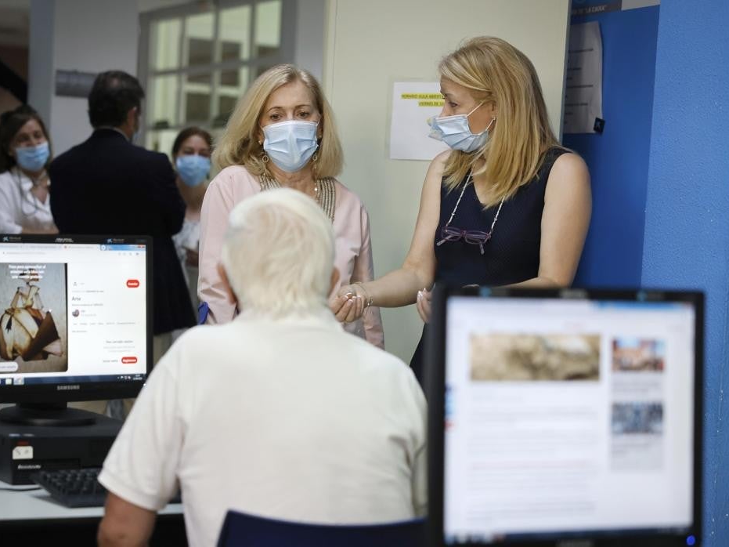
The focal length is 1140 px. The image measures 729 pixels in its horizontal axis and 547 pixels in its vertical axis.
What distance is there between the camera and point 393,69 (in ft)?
12.2

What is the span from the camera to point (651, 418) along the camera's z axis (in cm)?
159

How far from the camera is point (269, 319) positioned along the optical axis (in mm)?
1754

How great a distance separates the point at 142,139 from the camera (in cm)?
904

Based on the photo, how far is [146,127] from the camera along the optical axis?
904 centimetres

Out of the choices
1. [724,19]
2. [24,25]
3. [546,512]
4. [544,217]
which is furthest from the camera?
[24,25]

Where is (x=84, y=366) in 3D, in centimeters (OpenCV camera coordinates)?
(-66, 22, 271)

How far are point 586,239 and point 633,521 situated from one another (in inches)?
85.7

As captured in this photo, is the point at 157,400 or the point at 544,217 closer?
the point at 157,400

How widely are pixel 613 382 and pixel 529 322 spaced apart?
153 mm

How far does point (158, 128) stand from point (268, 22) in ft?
4.70

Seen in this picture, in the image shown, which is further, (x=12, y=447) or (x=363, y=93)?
(x=363, y=93)

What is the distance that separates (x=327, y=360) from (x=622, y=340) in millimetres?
435

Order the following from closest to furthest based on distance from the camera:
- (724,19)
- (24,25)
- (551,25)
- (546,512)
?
1. (546,512)
2. (724,19)
3. (551,25)
4. (24,25)

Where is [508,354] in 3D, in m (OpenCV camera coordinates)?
(0.19, 0.11, 1.51)

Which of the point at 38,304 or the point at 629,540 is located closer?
the point at 629,540

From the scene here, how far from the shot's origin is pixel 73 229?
409 centimetres

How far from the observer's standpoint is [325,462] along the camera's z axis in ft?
5.49

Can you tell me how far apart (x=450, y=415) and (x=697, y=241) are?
1092 mm

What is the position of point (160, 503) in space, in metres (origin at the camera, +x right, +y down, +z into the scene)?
(-0.32, 0.36, 1.81)

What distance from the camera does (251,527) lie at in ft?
5.24

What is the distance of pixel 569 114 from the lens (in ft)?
12.4

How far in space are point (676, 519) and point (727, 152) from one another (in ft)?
3.17
